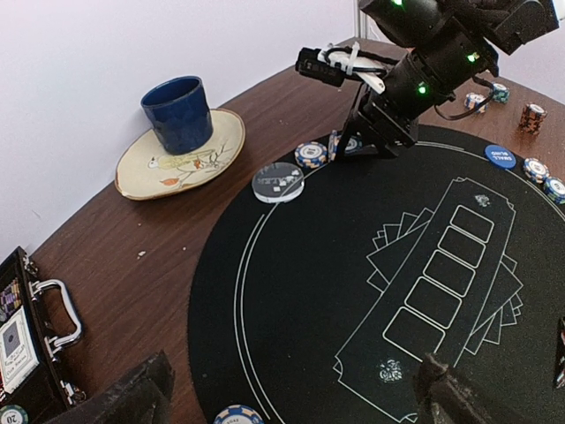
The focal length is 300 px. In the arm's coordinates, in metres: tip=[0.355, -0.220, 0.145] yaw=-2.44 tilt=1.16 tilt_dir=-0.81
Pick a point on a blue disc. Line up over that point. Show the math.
Blue disc: pixel (500, 156)
Going straight down, the gripper lands at: (315, 409)
Offset right in the picture ≈ 0.270 m
Offset up in the picture ≈ 0.264 m
Picture right, in the arm's axes = (cos(yaw), sin(yaw)) = (cos(-2.44), sin(-2.44)) = (-0.764, -0.645)
Picture up, in the arm's axes = (-sin(yaw), cos(yaw)) = (0.645, -0.764)
Move = offset right · picture right + offset up · picture up = 0.270 · (-0.764, -0.645) + 0.264 · (0.645, -0.764) = (-0.036, -0.376) m
Target = tip + move = (0.355, -0.220) + (-0.036, -0.376) = (0.319, -0.596) m
Distance to move = √((-0.036)² + (-0.376)²) = 0.378 m
Already lined up (within 0.02 m)? 0.378 ≥ 0.02, so no
